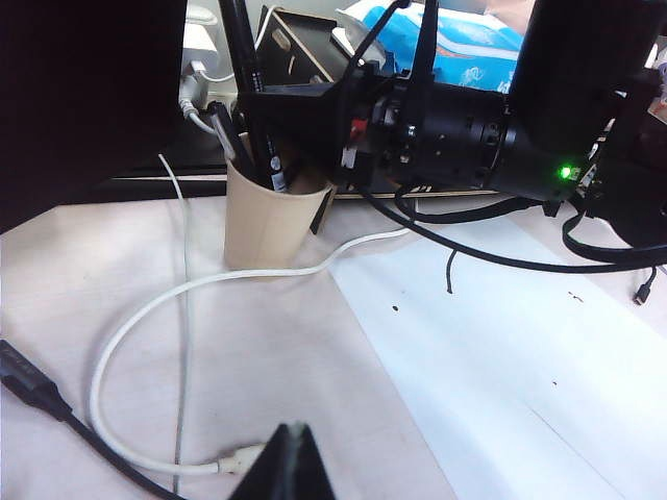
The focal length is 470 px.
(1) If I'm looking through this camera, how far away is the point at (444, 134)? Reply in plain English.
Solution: Around 24.0 cm.
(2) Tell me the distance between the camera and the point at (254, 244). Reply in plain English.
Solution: Roughly 33.9 cm from the viewpoint.
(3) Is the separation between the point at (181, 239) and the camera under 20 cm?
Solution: No
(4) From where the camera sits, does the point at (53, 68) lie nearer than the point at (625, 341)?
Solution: Yes
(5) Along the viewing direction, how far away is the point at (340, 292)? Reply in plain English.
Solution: Around 38.0 cm.
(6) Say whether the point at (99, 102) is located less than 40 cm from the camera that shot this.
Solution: Yes
